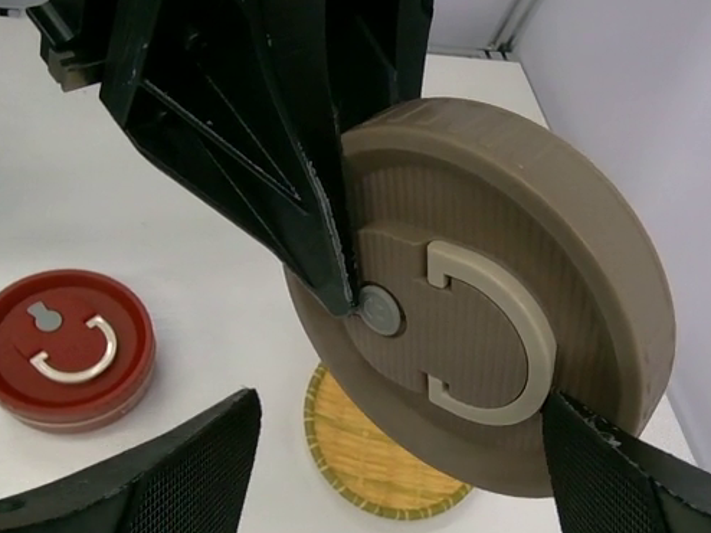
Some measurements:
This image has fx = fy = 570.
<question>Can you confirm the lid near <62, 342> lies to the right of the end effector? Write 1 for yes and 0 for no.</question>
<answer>0</answer>
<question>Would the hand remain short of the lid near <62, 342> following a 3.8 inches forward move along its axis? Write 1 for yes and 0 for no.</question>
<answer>1</answer>
